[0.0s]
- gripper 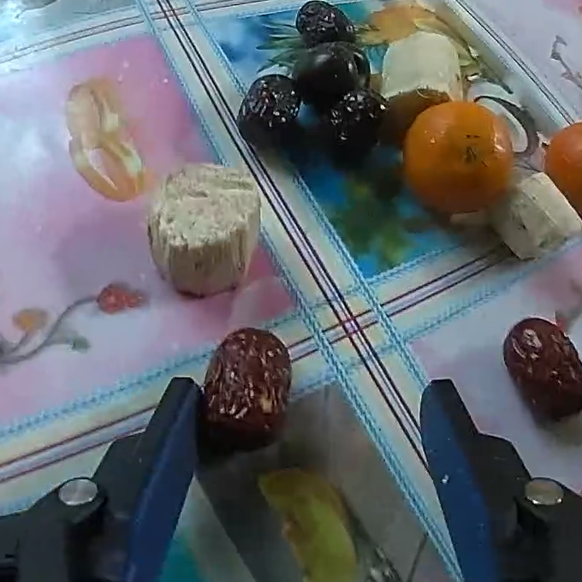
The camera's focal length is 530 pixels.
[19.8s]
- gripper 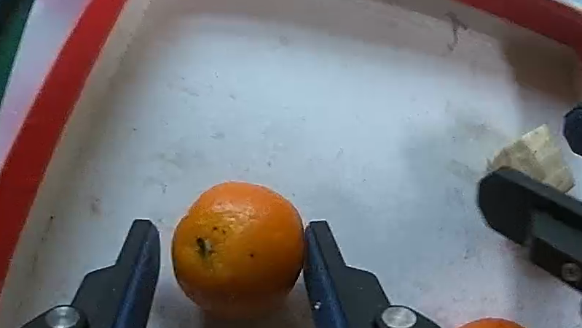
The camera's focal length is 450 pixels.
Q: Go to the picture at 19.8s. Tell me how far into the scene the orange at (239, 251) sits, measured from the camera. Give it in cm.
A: About 10.0 centimeters
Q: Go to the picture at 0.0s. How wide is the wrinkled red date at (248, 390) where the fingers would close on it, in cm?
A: About 1.9 centimeters
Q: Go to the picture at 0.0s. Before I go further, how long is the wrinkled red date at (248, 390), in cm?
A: About 2.9 centimeters
